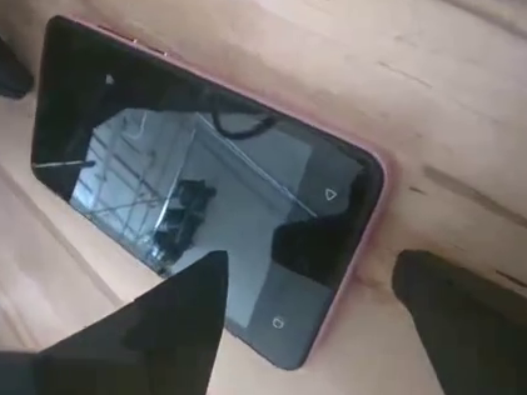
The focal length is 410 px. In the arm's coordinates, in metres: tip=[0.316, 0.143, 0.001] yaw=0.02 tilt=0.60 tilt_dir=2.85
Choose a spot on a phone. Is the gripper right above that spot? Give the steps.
Phone: pixel (192, 168)
Going straight down, the gripper lands at: (322, 260)
Offset right in the image ≈ -0.048 m
Offset up in the image ≈ 0.022 m
Image right, in the arm's axes = (cos(yaw), sin(yaw)) = (cos(0.02), sin(0.02)) = (1.000, 0.020)
Image up, in the arm's axes = (-sin(yaw), cos(yaw)) = (-0.020, 1.000)
Move = offset right × image right + offset up × image up = -0.048 × (1.000, 0.020) + 0.022 × (-0.020, 1.000) = (-0.048, 0.021) m
New position = tip + move = (0.316, 0.143) + (-0.048, 0.021) = (0.268, 0.164) m
Length of the move = √((-0.048)² + 0.021²) = 0.052 m
Lined up (within 0.02 m)? 0.052 ≥ 0.02, so no
